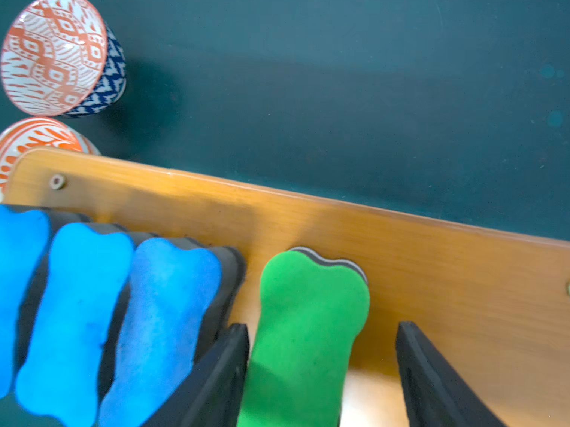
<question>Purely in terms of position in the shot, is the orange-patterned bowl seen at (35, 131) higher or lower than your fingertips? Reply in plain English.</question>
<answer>In the shot, the orange-patterned bowl seen at (35, 131) appears higher than the fingertips.</answer>
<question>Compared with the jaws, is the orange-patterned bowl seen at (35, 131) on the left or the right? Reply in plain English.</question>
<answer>In this image, the orange-patterned bowl seen at (35, 131) sits on the gripper's left.</answer>
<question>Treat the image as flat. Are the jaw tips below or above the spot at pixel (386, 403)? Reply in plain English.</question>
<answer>In the image, the jaw tips are above the spot at pixel (386, 403).</answer>
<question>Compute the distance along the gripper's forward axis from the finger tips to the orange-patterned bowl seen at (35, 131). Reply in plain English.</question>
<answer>The along-axis distance from the fingertips to the orange-patterned bowl seen at (35, 131) works out to 19.0 cm.</answer>
